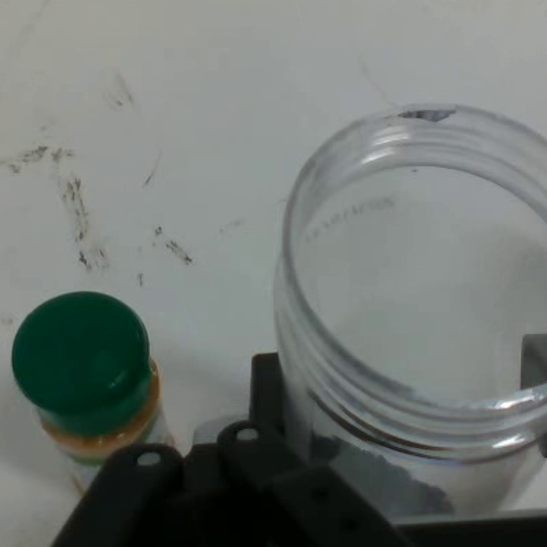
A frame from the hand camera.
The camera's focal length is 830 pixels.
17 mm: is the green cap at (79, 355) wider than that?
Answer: yep
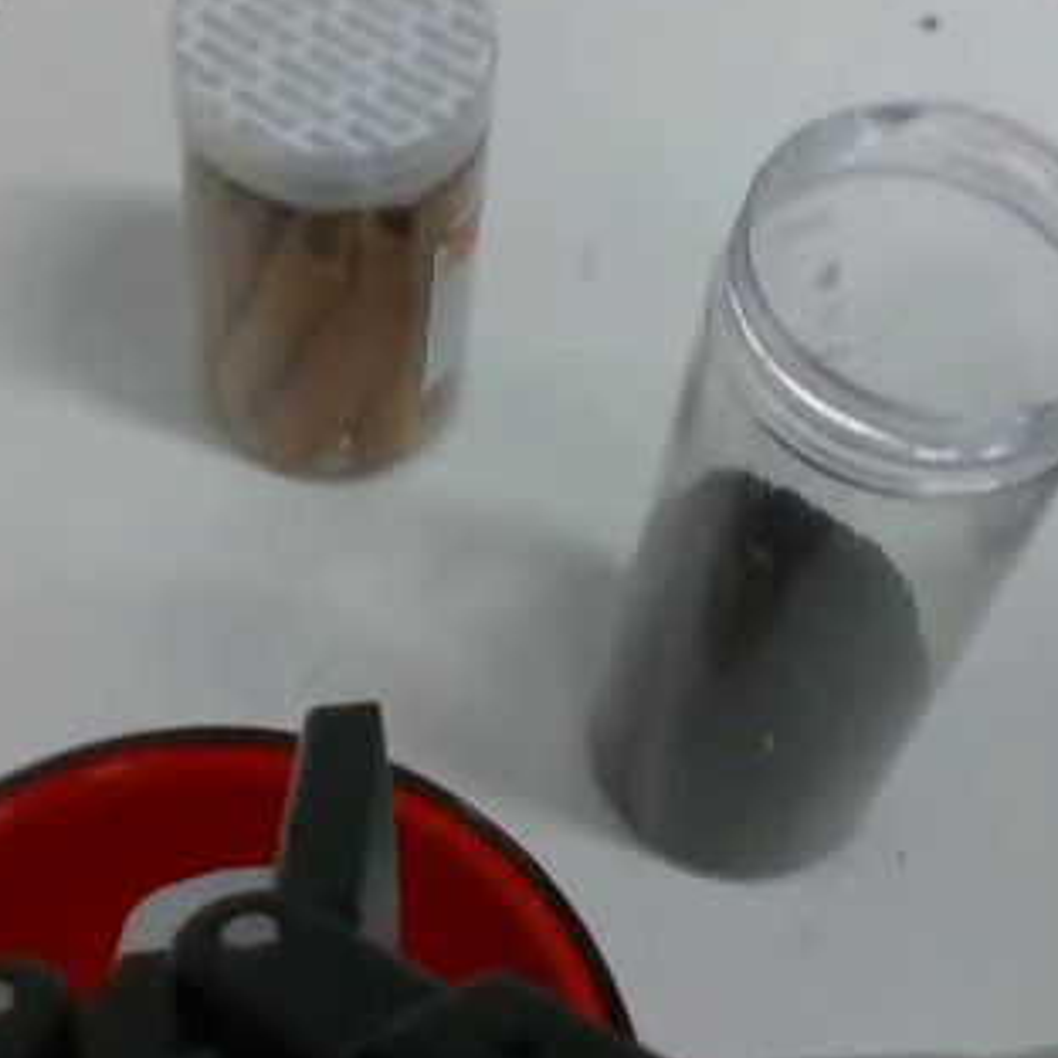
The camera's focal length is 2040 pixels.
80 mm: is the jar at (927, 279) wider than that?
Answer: nope
